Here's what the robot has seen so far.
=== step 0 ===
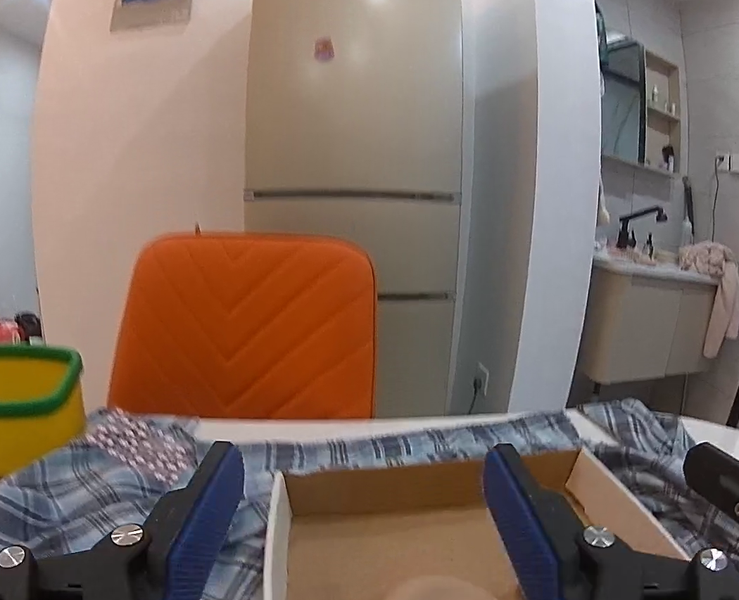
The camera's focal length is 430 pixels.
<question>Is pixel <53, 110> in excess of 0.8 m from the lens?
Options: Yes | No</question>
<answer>Yes</answer>
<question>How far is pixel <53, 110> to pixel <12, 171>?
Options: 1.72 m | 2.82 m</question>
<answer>1.72 m</answer>
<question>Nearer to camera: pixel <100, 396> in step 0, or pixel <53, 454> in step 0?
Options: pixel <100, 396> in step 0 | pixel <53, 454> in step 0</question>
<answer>pixel <53, 454> in step 0</answer>
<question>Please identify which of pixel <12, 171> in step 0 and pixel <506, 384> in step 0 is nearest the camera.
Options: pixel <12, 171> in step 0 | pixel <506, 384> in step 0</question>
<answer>pixel <506, 384> in step 0</answer>
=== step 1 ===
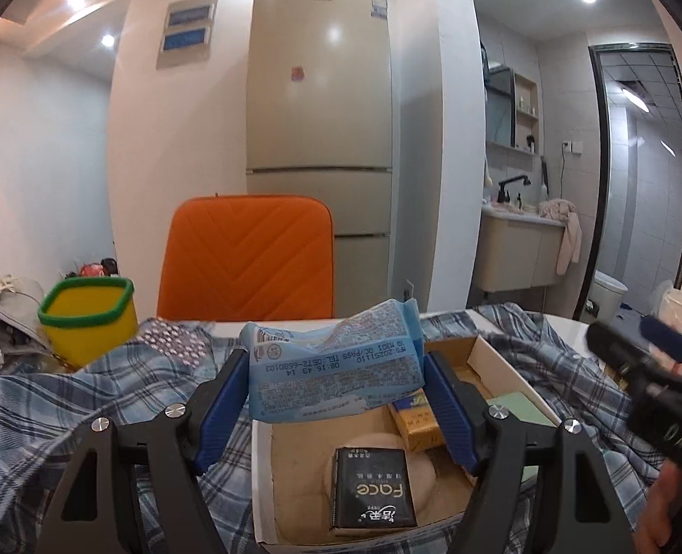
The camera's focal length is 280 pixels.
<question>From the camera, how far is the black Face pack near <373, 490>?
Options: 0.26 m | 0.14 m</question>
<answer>0.14 m</answer>
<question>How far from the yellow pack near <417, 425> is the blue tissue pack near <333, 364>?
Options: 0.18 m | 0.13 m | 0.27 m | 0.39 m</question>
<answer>0.13 m</answer>
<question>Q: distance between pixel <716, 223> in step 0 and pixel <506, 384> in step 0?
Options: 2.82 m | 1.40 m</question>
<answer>1.40 m</answer>
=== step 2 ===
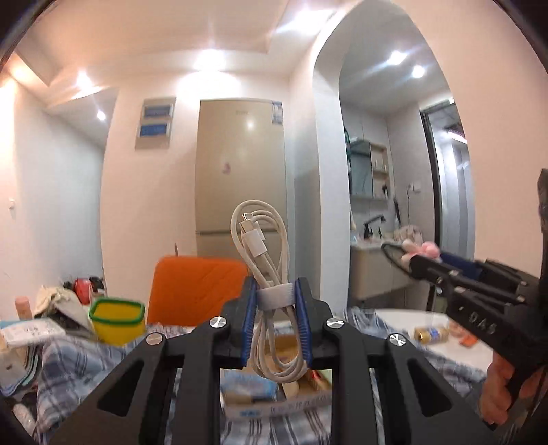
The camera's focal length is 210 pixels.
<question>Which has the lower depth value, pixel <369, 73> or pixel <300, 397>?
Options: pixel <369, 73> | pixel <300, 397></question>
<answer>pixel <300, 397></answer>
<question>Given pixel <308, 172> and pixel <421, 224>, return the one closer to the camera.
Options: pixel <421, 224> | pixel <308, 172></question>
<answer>pixel <308, 172></answer>
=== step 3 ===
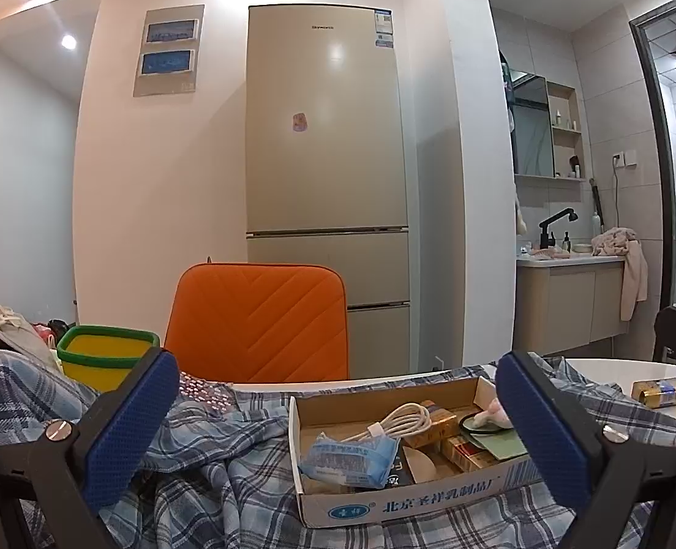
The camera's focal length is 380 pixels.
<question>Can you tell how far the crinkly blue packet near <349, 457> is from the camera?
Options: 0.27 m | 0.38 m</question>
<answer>0.27 m</answer>
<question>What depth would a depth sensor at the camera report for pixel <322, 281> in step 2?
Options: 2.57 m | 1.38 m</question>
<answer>1.38 m</answer>
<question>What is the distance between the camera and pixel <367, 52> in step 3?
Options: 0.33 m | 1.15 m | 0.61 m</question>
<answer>1.15 m</answer>
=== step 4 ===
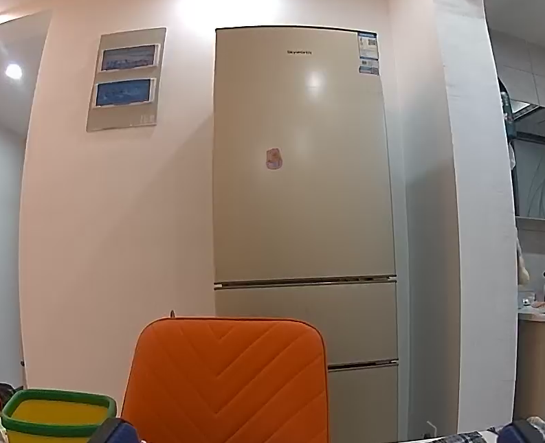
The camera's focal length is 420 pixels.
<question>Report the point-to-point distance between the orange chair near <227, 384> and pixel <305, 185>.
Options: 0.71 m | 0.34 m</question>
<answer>0.71 m</answer>
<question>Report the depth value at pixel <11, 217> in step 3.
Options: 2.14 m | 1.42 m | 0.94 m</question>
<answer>2.14 m</answer>
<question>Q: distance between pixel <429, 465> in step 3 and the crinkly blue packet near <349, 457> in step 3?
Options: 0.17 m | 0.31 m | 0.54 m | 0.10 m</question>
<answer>0.10 m</answer>
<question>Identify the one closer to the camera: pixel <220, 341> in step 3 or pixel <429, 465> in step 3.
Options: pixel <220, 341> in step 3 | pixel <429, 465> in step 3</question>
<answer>pixel <429, 465> in step 3</answer>
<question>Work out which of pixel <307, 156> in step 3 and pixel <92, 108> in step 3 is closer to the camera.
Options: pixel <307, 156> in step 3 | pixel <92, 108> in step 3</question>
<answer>pixel <307, 156> in step 3</answer>
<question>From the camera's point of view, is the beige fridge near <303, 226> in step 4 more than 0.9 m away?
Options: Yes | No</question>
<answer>Yes</answer>
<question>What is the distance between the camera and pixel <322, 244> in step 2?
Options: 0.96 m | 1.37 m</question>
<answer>1.37 m</answer>
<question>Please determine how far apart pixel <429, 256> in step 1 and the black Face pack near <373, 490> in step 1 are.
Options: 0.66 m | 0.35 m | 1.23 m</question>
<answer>1.23 m</answer>
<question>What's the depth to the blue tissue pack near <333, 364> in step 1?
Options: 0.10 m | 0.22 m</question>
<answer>0.10 m</answer>
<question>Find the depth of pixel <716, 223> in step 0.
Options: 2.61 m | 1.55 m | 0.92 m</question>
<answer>1.55 m</answer>
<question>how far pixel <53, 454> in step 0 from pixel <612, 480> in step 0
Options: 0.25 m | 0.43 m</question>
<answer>0.43 m</answer>
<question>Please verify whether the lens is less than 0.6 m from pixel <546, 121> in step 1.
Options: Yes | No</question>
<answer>No</answer>
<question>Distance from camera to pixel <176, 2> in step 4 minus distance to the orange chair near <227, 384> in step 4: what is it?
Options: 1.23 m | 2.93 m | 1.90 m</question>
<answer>1.23 m</answer>
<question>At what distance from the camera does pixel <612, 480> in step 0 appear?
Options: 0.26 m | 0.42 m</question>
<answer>0.26 m</answer>
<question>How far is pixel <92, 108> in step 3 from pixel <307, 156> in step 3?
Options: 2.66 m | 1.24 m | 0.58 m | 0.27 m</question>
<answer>1.24 m</answer>
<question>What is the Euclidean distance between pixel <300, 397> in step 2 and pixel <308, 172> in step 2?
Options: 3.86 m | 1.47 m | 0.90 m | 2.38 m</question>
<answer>1.47 m</answer>
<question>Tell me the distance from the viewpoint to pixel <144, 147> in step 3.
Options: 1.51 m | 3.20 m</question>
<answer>1.51 m</answer>
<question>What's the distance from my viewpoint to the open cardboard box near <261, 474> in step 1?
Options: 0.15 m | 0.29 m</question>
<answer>0.15 m</answer>
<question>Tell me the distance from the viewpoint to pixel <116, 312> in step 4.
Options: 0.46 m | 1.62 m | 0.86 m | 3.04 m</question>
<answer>1.62 m</answer>
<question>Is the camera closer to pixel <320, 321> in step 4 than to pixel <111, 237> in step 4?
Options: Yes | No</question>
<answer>Yes</answer>
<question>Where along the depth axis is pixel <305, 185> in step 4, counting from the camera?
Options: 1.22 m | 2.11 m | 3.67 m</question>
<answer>1.22 m</answer>
